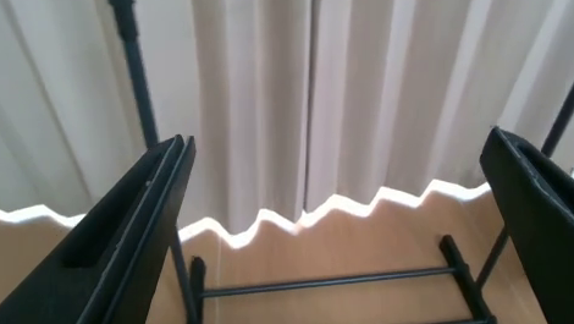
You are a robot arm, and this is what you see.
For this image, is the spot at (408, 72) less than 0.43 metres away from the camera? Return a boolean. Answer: false
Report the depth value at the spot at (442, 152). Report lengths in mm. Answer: I'd estimate 1227 millimetres.
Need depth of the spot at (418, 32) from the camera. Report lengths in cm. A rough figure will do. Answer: Roughly 99 centimetres from the viewpoint.
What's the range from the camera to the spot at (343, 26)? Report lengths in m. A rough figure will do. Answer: Depth: 0.95 metres.
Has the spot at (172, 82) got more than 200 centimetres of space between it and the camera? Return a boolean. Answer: false
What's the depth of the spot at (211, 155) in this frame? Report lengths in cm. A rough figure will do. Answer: Approximately 113 centimetres.
